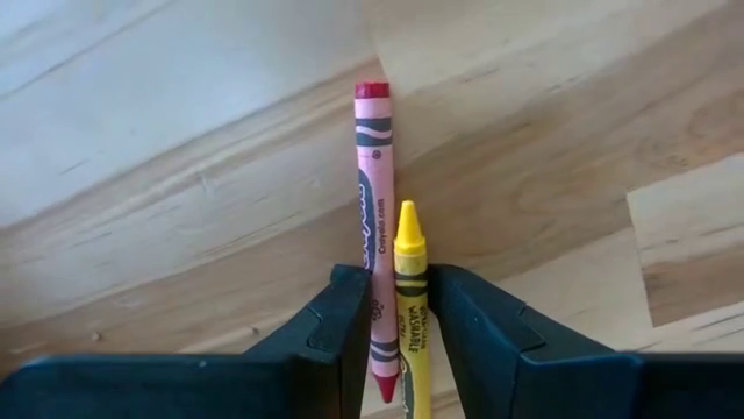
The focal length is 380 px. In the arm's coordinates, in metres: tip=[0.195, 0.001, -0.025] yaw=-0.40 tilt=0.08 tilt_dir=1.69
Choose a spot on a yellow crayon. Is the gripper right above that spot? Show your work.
Yellow crayon: at (409, 279)
Where the gripper would land: (409, 278)
Gap right in the image ≈ 0.000 m
Gap up in the image ≈ 0.006 m
Image right, in the arm's axes = (cos(yaw), sin(yaw)) = (cos(-0.40), sin(-0.40)) = (0.921, -0.389)
Image up, in the arm's axes = (-sin(yaw), cos(yaw)) = (0.389, 0.921)
Move = gap right × image right + gap up × image up = 0.000 × (0.921, -0.389) + 0.006 × (0.389, 0.921) = (0.002, 0.006) m
Target = tip + move = (0.195, 0.001) + (0.002, 0.006) = (0.197, 0.007) m
Length of the move = √(0.002² + 0.006²) = 0.006 m
Lined up (within 0.02 m)? 0.006 < 0.02, so yes
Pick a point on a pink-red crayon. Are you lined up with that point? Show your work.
Pink-red crayon: at (373, 210)
Where the gripper would land: (409, 278)
Gap right in the image ≈ -0.009 m
Gap up in the image ≈ 0.024 m
Image right, in the arm's axes = (cos(yaw), sin(yaw)) = (cos(-0.40), sin(-0.40)) = (0.921, -0.389)
Image up, in the arm's axes = (-sin(yaw), cos(yaw)) = (0.389, 0.921)
Move = gap right × image right + gap up × image up = -0.009 × (0.921, -0.389) + 0.024 × (0.389, 0.921) = (0.001, 0.026) m
Target = tip + move = (0.195, 0.001) + (0.001, 0.026) = (0.196, 0.027) m
Length of the move = √(0.001² + 0.026²) = 0.026 m
Lined up (within 0.02 m)? 0.026 ≥ 0.02, so no
